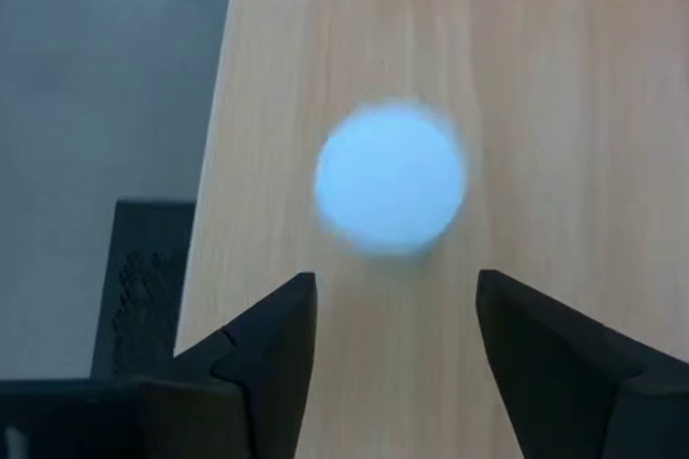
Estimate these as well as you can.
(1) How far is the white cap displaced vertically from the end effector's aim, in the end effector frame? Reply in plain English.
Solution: In the gripper frame, the vertical correction needed to align with the white cap is 3.3 centimeters up.
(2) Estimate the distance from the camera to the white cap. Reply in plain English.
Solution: The distance from the camera to the white cap is 7.3 centimeters.
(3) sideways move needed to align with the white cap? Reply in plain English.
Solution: The side-to-side move that centers the gripper on the white cap is 0.4 centimeters left.
